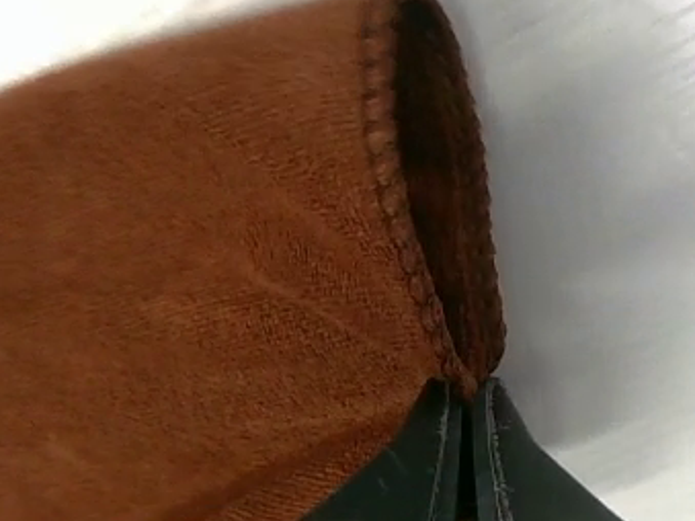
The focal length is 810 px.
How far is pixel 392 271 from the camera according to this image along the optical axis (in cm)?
15.3

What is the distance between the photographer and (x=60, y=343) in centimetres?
19.7

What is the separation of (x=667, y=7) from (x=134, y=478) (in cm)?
16.5

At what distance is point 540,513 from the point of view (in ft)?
0.267

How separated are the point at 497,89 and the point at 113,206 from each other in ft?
0.263

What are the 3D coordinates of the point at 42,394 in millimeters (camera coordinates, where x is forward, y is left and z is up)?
(206, 73, -33)

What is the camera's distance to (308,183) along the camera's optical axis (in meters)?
0.152

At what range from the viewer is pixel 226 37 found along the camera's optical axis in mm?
152

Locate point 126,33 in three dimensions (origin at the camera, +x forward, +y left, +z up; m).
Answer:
(0.165, 0.042, 0.043)

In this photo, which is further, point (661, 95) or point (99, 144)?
point (99, 144)

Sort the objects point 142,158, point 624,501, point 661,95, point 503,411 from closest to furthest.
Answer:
point 503,411 → point 661,95 → point 142,158 → point 624,501

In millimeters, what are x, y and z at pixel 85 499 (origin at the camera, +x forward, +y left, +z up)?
(220, 68, -63)

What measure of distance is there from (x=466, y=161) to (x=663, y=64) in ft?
0.128

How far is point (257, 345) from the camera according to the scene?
178mm

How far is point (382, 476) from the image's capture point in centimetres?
9.5

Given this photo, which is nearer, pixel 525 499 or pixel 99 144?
pixel 525 499

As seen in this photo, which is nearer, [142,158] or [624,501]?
[142,158]

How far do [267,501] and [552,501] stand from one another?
0.122 meters

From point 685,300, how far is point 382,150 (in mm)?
71

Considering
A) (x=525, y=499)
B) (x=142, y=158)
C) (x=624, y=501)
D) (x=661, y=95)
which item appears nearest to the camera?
(x=525, y=499)

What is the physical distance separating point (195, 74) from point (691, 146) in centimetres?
9.2

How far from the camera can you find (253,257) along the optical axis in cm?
16.7

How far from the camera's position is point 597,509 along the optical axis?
0.082 metres
